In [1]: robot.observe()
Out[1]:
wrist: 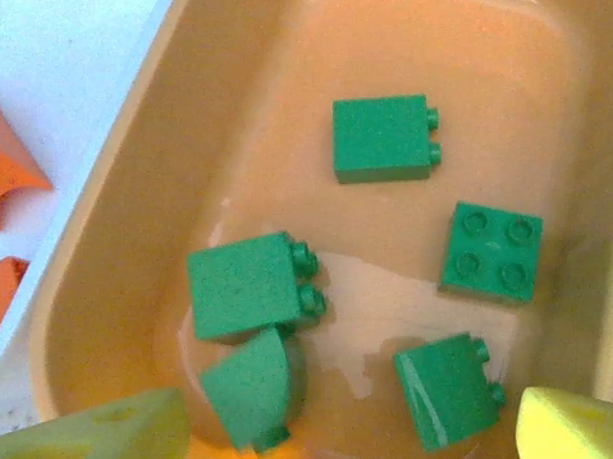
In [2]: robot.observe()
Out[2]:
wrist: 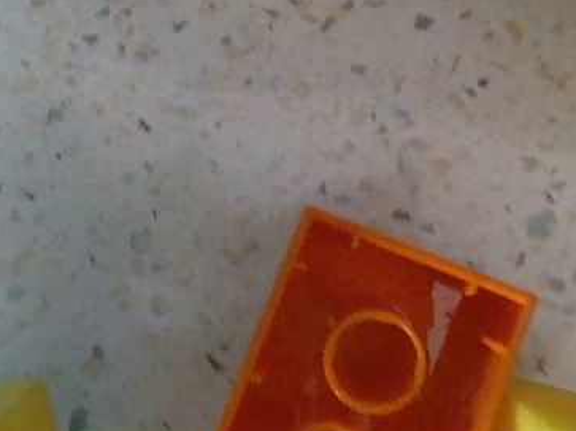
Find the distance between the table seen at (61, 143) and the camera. Roughly 11.0 cm
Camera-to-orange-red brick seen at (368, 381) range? Roughly 9.1 cm
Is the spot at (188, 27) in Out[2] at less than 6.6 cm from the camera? No
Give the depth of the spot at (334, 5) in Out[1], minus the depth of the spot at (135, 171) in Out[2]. 12.8 cm
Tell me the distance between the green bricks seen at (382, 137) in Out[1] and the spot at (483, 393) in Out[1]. Roughly 10.3 cm
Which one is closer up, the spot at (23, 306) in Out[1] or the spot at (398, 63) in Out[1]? The spot at (23, 306) in Out[1]
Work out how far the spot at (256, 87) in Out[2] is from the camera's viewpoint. Roughly 10.8 cm
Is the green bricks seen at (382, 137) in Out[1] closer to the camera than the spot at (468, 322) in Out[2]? No
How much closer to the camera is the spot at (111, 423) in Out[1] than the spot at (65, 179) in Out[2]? 3.2 cm
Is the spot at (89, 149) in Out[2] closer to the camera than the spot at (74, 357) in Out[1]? Yes
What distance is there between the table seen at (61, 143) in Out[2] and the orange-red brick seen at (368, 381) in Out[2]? Roughly 6.7 cm
